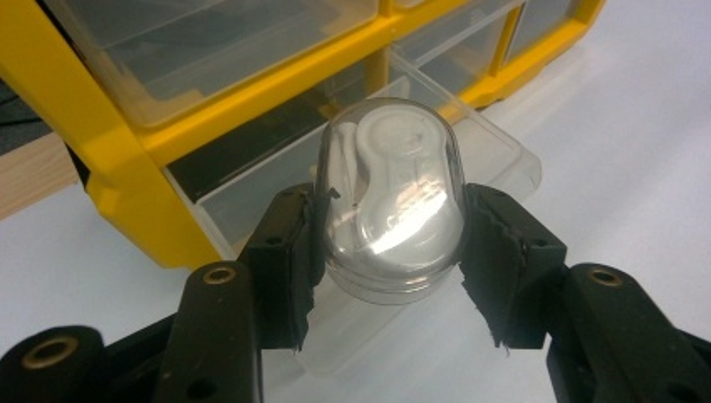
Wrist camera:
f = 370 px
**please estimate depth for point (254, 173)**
14.7 centimeters

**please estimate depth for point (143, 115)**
12.5 centimeters

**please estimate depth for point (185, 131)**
13.4 centimeters

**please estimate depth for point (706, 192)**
25.4 centimeters

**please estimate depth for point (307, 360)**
10.9 centimeters

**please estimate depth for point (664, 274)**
22.3 centimeters

